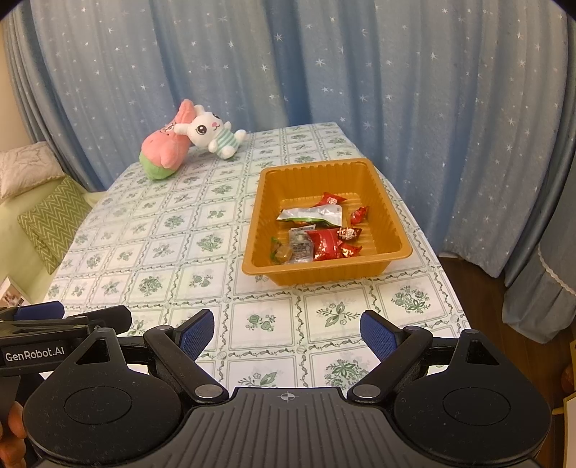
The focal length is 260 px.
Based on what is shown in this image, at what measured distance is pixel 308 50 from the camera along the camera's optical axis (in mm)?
718

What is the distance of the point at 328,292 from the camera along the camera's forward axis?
0.365 m

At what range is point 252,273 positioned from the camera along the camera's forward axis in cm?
32.8

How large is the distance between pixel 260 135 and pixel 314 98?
0.798 ft

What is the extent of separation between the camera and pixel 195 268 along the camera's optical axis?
0.438 metres

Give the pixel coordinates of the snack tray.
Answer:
[374,268]

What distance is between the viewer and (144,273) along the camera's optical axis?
0.450 meters

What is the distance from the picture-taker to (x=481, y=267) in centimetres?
120.5

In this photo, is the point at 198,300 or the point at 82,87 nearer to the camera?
the point at 198,300

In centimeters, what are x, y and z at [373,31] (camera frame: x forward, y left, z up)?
(63.6, -28.4, 71.4)

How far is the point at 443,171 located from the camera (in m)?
0.852

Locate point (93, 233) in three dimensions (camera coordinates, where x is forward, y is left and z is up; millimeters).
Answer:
(581, 511, 43)

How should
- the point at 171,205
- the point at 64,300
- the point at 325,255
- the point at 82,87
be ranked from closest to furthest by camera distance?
1. the point at 325,255
2. the point at 64,300
3. the point at 171,205
4. the point at 82,87

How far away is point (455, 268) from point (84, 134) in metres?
2.158

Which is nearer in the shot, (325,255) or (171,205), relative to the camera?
(325,255)

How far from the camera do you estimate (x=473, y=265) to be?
123.3cm

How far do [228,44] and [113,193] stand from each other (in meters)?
0.648

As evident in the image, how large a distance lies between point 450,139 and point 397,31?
16.46 inches
